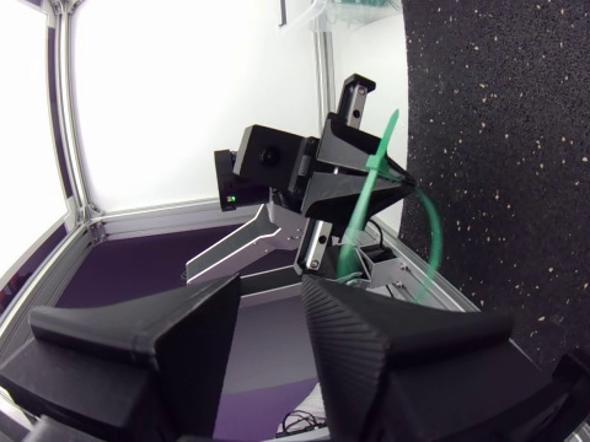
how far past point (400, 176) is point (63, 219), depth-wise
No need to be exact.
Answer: Roughly 45 centimetres.
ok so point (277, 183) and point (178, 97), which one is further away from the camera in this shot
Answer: Point (178, 97).
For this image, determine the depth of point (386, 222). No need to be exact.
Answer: Roughly 58 centimetres.
